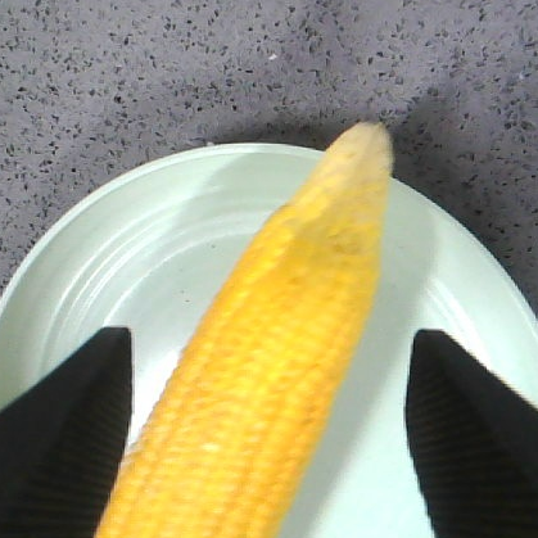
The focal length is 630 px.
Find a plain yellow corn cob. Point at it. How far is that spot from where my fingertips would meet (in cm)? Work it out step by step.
Where the fingertips would meet: at (274, 376), depth ≈ 12.0 cm
Plain yellow corn cob: at (211, 474), depth ≈ 15.3 cm
Forward = object depth − fingertip depth = 15.3 − 12.0 = 3.3 cm
Right of the fingertips ≈ -1.5 cm
Down from the fingertips ≈ 3.1 cm
Straight-line distance = √(forward² + right² + down²) = √(3.3² + (-1.5)² + 3.1²) = 4.8 cm
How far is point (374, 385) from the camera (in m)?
0.212
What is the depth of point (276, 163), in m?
0.205
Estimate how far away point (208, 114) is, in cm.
22.6
